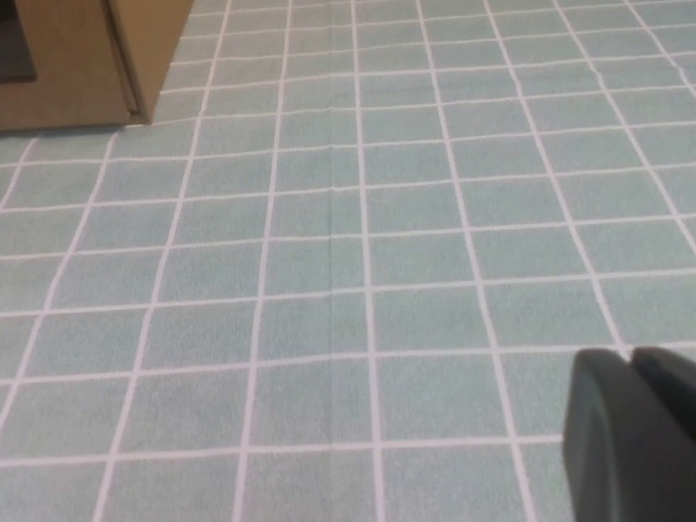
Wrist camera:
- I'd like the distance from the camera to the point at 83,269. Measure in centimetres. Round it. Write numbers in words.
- Thirty-five centimetres.
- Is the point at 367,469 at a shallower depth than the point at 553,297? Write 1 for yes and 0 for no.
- 1
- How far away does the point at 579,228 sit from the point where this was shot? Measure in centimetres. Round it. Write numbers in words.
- Thirty-six centimetres.
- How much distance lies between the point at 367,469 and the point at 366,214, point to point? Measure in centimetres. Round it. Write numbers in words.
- Fifteen centimetres.
